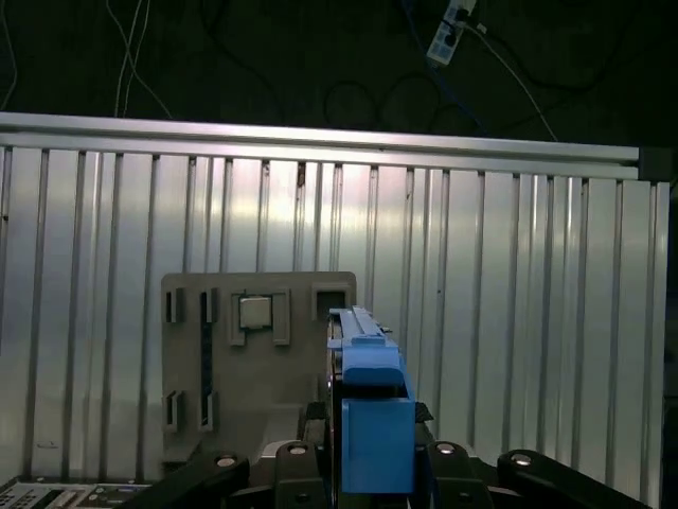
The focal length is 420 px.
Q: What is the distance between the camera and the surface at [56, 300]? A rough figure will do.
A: About 18 in from the camera.
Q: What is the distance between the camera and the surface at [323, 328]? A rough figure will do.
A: About 18 in from the camera.
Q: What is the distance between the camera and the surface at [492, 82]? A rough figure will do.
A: About 52 in from the camera.
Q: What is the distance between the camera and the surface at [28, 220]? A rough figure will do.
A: About 18 in from the camera.
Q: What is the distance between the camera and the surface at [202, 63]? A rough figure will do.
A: About 51 in from the camera.
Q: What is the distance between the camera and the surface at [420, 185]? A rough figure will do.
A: About 18 in from the camera.
